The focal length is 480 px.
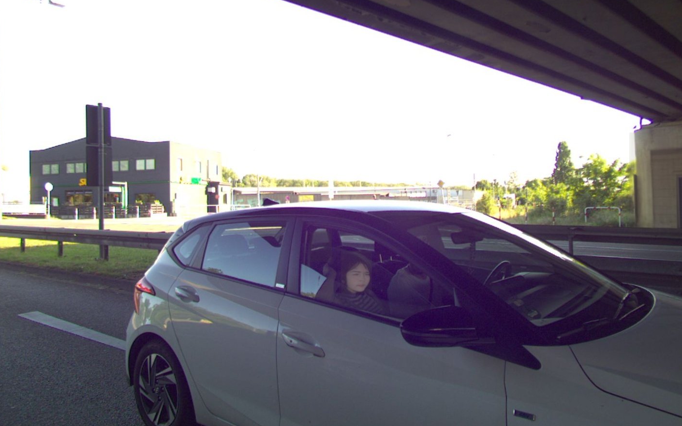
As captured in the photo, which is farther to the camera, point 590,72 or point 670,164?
point 670,164

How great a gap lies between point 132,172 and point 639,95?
145ft

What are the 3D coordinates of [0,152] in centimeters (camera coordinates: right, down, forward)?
(-1355, -235, 1860)

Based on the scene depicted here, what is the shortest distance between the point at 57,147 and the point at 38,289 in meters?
49.7

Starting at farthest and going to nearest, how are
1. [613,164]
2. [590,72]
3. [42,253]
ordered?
1. [613,164]
2. [590,72]
3. [42,253]

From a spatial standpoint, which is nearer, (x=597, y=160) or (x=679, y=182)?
(x=679, y=182)

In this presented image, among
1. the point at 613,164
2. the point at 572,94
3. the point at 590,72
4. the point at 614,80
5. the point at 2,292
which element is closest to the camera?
the point at 2,292

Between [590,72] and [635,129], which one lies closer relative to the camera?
[590,72]

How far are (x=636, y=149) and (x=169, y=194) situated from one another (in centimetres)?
3929

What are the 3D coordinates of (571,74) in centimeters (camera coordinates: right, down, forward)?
(677, -398, 1431)

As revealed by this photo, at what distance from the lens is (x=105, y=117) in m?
11.0

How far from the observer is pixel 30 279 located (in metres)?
9.22

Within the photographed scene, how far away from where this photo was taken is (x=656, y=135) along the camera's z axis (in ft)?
70.5

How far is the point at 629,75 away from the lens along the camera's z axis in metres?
14.5

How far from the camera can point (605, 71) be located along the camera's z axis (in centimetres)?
1545

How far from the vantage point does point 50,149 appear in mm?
50662

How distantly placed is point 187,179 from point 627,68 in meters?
43.5

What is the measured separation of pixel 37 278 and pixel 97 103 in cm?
400

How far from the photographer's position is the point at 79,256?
11.9 m

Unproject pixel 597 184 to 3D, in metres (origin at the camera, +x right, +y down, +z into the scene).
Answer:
(25.68, -2.80, 49.53)

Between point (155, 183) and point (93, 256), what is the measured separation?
124 ft

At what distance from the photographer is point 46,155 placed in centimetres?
5085

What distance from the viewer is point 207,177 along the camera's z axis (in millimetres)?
53903
